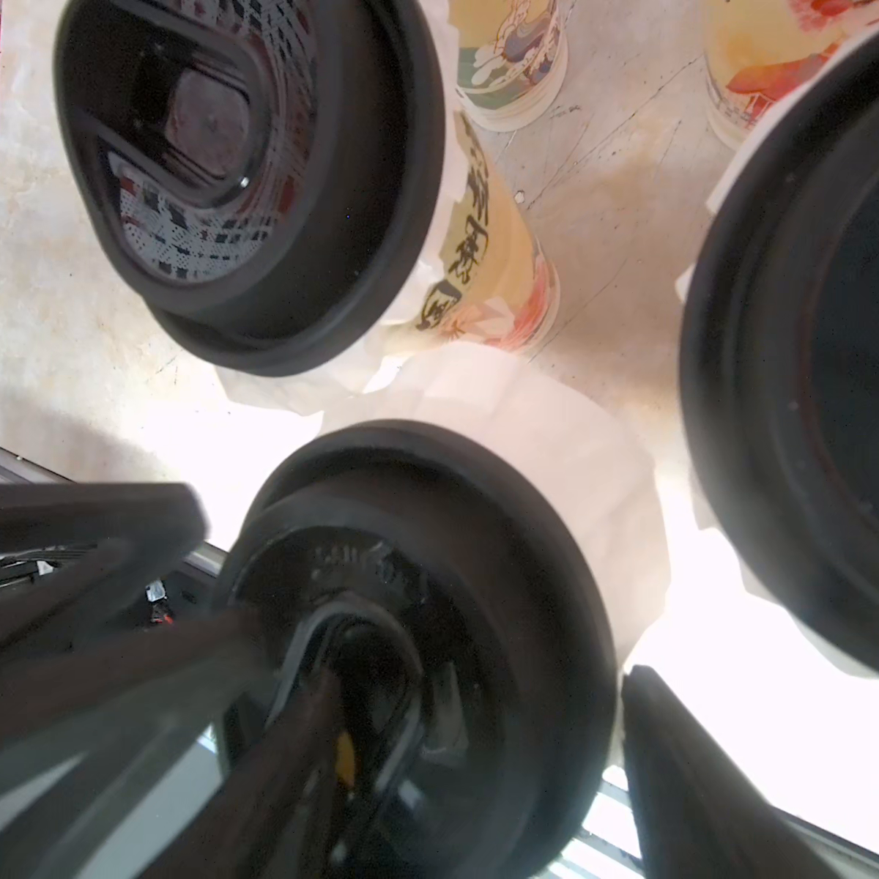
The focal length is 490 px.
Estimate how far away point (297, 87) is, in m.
0.09
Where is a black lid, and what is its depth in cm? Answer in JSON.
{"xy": [255, 120], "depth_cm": 8.8}
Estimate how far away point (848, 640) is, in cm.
6.6
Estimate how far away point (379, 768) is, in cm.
8.6
